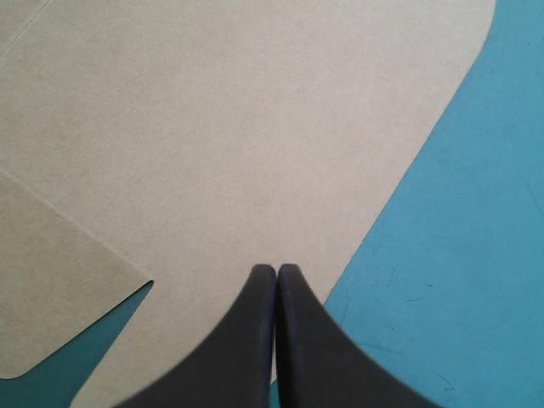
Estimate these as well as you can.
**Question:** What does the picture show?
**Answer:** A gripper's dark fingers are over a flat tan sheet-like piece on a blue surface.

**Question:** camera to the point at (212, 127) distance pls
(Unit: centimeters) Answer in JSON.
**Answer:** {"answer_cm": 30.3}

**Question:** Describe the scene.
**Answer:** A flat tan piece that looks like cardboard or fibreboard covers much of the view, with crease-like lines and a notch at the lower left. It lies on a blue surface with a few dark scuff marks. Two dark gripper fingers reach in from the bottom.

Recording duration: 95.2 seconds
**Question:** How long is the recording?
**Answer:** 95.2 seconds

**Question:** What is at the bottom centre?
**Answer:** Dark gripper fingers

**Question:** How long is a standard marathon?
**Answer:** About 42.2 kilometres

